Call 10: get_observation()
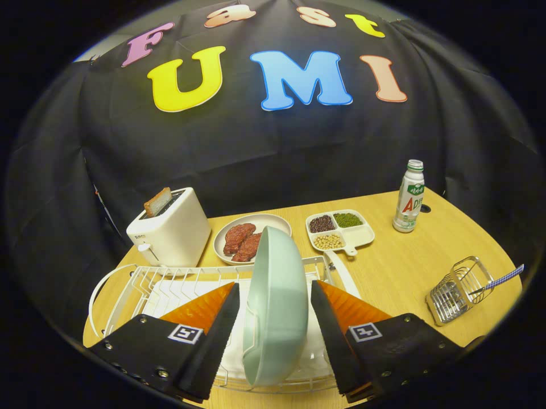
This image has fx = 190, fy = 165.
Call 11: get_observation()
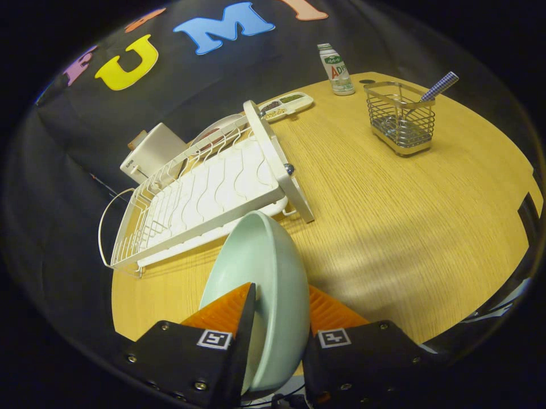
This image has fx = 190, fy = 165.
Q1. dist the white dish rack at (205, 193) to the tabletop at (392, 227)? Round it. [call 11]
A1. The distance from the white dish rack at (205, 193) to the tabletop at (392, 227) is 34 cm.

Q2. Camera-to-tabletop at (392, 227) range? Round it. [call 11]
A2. The estimated depth of the tabletop at (392, 227) from the camera is 18 cm.

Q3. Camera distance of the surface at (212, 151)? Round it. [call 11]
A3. Measured from the camera, the surface at (212, 151) is 44 cm away.

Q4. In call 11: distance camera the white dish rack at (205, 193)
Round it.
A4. The range from the camera to the white dish rack at (205, 193) is 37 cm.

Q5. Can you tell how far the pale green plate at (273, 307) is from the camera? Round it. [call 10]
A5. The distance from the camera to the pale green plate at (273, 307) is 9 cm.

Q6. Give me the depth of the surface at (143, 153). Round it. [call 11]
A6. The distance from the camera to the surface at (143, 153) is 38 cm.

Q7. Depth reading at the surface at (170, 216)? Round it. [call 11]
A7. From where the picture was taken, the surface at (170, 216) is about 38 cm away.

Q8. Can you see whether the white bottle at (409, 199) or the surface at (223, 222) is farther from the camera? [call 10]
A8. As for the white bottle at (409, 199) and the surface at (223, 222), the farther away is the surface at (223, 222).

